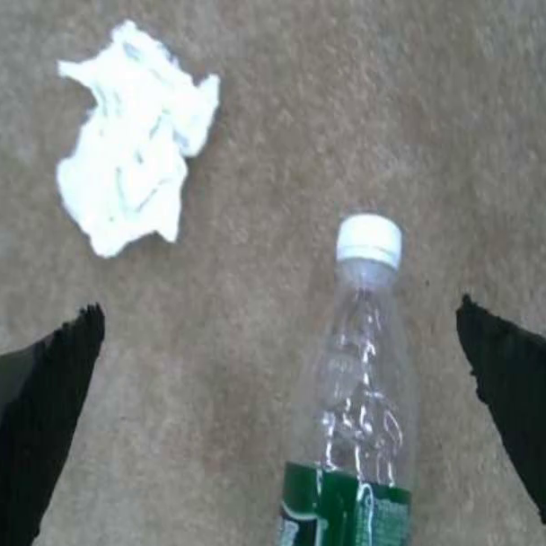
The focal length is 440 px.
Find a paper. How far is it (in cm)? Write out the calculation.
Position in the image: (130, 171)
Edge pixels: (76, 138), (206, 140)
Size in pixels = √((206 - 76)² + (140 - 138)²) = 130 px
True size ≈ 8.3 cm
Distance = focal length · true size / size in pixels = 440 · 8.3 / 130 = 28.1 cm
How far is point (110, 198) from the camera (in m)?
0.262
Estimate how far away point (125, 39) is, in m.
0.269
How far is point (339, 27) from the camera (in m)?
0.263
